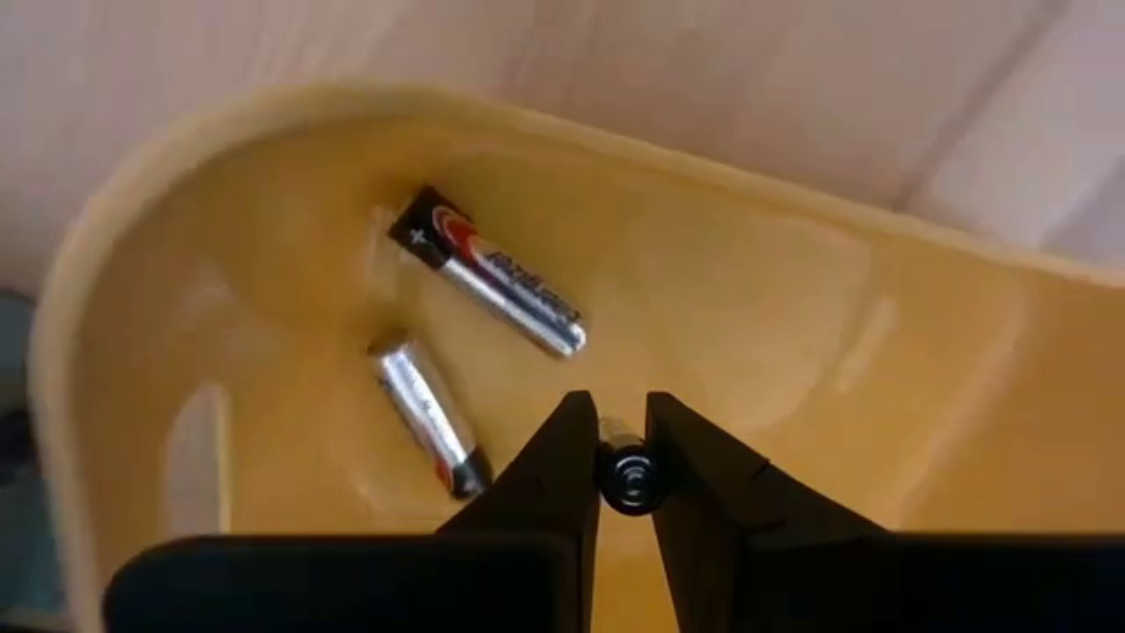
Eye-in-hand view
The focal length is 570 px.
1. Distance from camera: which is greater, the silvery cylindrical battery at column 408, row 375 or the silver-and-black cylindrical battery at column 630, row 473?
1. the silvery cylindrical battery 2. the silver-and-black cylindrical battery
1.
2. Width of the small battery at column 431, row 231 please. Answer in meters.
0.012 m
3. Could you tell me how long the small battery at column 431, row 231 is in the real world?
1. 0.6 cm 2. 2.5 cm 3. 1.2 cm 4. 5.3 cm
4.
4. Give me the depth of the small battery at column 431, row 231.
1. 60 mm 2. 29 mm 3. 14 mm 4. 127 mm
4.
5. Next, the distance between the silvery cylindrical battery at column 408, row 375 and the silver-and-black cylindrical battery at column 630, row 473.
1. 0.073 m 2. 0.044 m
1.
